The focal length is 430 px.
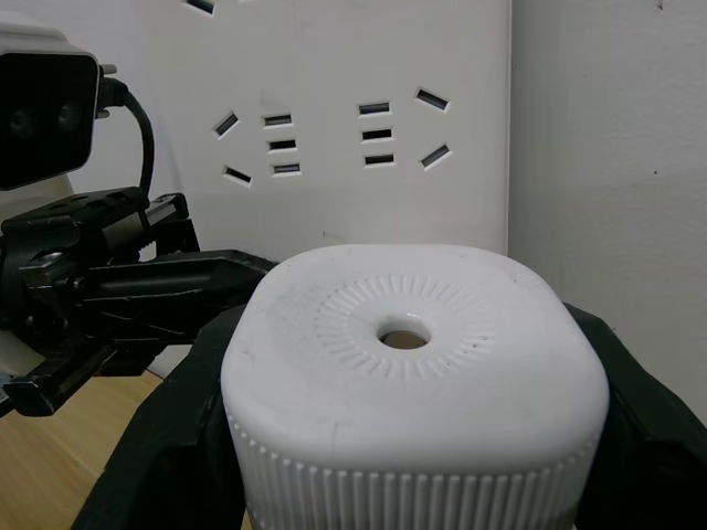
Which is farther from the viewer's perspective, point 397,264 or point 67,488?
point 67,488

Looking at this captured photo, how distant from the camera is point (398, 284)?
0.272ft

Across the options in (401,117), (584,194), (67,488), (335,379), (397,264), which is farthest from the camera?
(67,488)

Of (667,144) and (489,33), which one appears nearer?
(489,33)

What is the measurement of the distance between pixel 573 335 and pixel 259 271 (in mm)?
78

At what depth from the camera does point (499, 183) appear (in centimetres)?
11.5

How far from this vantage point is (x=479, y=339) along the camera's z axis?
0.226 ft

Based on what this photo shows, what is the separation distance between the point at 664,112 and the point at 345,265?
0.333 ft

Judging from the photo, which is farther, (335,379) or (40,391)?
(40,391)

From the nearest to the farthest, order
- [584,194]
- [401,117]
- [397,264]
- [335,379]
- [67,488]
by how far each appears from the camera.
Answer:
[335,379]
[397,264]
[401,117]
[584,194]
[67,488]

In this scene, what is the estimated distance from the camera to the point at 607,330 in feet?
0.249

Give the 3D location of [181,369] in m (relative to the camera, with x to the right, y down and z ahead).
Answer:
(-0.028, 0.017, 0.069)

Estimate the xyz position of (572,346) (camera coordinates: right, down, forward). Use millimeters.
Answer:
(34, 13, 67)

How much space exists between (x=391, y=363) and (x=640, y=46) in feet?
0.367

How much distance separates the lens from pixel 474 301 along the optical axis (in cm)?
7.7

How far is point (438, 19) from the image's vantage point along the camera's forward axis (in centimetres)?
9.9

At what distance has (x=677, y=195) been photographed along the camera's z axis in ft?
0.410

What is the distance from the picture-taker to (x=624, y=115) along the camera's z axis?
0.122 metres

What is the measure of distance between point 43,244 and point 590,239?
0.560 ft

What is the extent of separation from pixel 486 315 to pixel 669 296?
0.104m

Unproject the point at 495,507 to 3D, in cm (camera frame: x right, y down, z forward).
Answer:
(1.9, 3.4, 5.9)

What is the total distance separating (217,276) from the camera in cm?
11.7

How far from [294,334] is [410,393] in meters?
0.021
